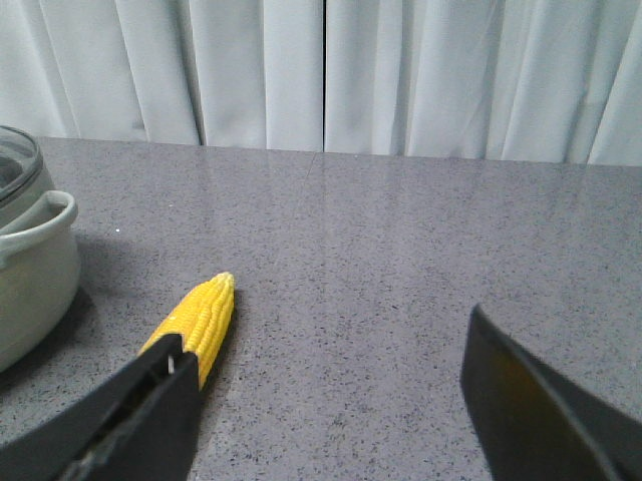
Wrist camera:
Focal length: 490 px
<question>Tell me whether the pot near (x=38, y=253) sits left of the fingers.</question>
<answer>Yes.</answer>
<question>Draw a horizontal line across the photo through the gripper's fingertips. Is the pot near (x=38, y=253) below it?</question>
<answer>No.</answer>
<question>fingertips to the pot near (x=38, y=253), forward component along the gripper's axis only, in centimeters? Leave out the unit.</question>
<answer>23.7</answer>
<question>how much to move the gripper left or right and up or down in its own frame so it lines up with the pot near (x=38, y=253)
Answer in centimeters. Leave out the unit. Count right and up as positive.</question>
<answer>[-21.0, -7.4]</answer>
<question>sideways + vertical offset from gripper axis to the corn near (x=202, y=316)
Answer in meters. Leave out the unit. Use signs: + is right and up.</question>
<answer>[-0.094, -0.125]</answer>
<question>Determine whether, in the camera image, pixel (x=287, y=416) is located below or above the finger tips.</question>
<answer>Below.</answer>
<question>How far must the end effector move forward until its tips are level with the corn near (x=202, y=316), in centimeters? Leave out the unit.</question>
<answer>23.3</answer>
